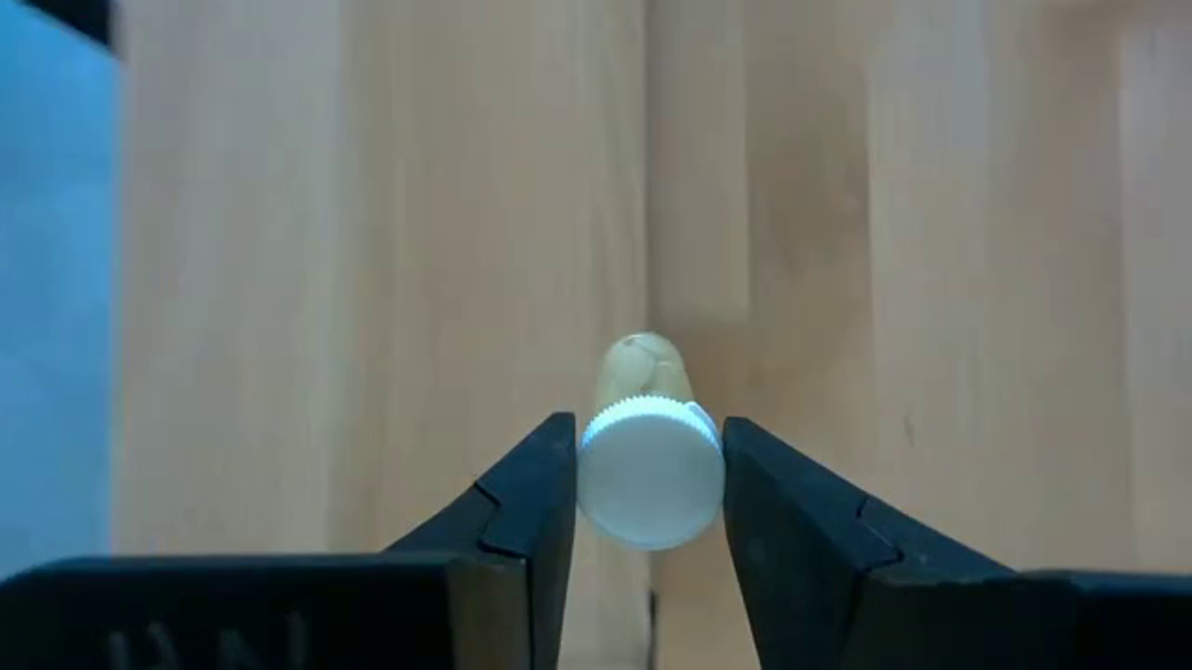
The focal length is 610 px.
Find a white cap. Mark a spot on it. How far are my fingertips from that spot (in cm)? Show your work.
Where the fingertips would meet: pixel (656, 445), depth: about 11.0 cm
White cap: pixel (652, 462), depth: about 9.5 cm
Ahead = object depth - fingertip depth = 9.5 - 11.0 = -1.5 cm
Right of the fingertips: about -0.2 cm
Down from the fingertips: about 0.0 cm
Distance = sqrt(ahead^2 + right^2 + down^2) = sqrt((-1.5)^2 + (-0.2)^2 + 0.0^2) = 1.5 cm
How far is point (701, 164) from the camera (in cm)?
26.4
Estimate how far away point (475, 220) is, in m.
0.22
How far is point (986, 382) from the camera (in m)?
0.25
